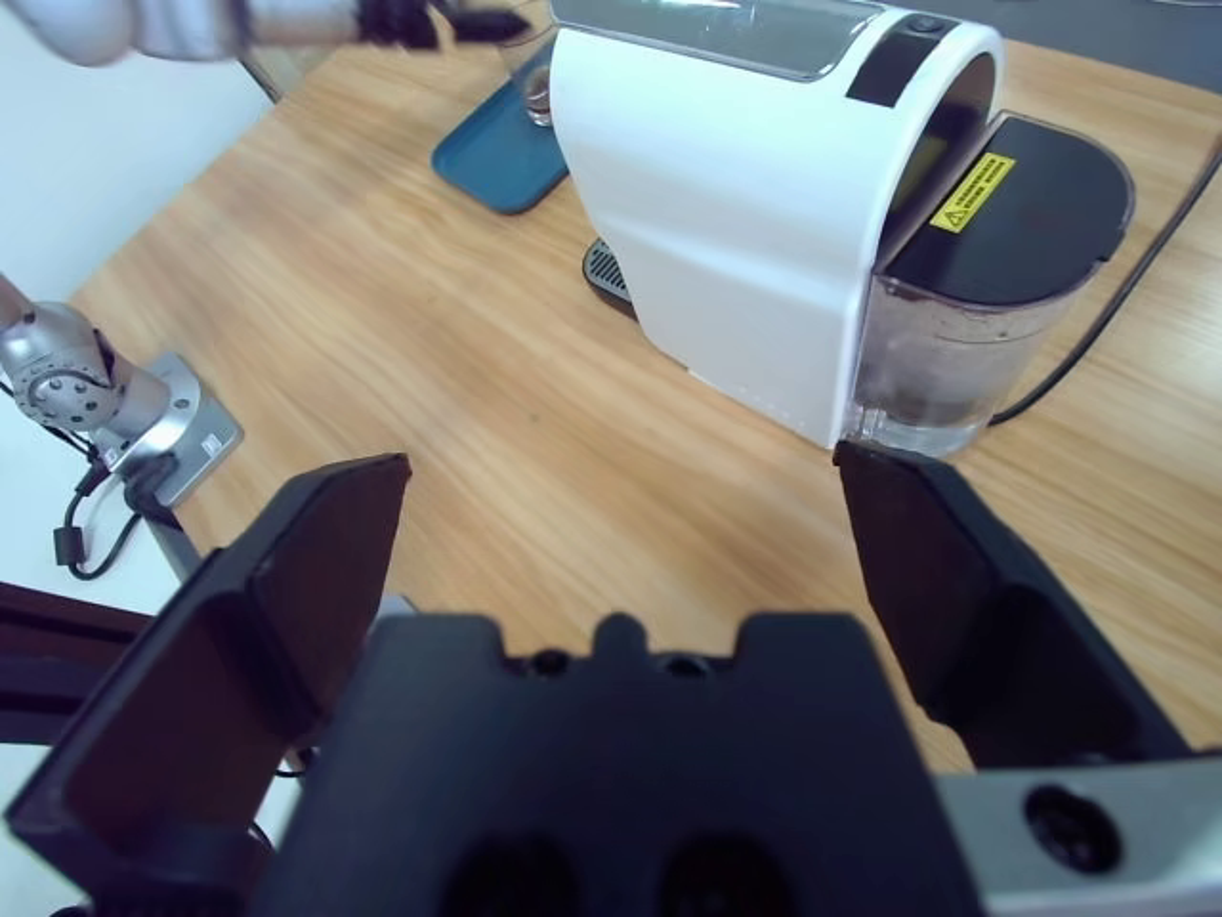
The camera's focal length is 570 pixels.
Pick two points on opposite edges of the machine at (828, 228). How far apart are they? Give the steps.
Real span ≈ 26.1 cm
Opposite edges: (596, 228), (1127, 228)
Apparent span = 1127 − 596 = 531 px
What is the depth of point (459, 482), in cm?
45.3
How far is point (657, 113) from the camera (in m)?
0.258
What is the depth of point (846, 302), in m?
0.252
